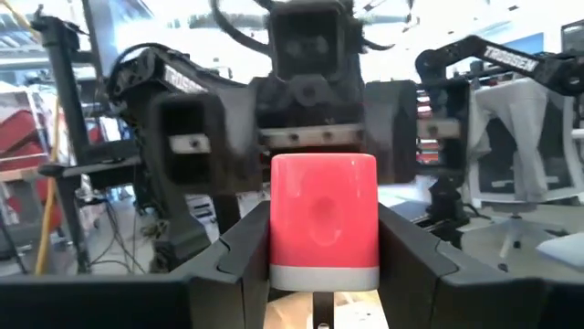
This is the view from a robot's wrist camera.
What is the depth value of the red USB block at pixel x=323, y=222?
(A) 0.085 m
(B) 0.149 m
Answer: A
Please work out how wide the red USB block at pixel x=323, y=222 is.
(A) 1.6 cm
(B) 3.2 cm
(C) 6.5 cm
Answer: B
